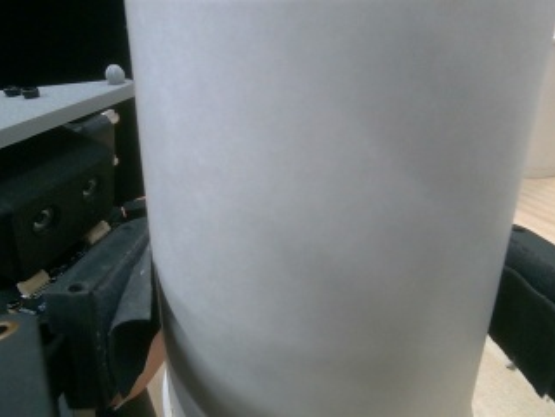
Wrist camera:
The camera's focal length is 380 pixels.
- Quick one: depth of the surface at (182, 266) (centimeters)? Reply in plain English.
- Looking through the camera, the surface at (182, 266) is about 6 cm away.
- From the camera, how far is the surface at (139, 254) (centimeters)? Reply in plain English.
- The distance between the lens and the surface at (139, 254) is 8 cm.
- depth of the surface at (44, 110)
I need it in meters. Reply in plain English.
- The surface at (44, 110) has a depth from the camera of 0.10 m.
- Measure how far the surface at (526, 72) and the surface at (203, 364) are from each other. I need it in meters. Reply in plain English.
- The distance separating the surface at (526, 72) and the surface at (203, 364) is roughly 0.07 m.
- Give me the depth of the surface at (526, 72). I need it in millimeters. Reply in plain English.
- Along the camera's viewing axis, the surface at (526, 72) is 48 mm out.
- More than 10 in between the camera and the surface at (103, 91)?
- No.
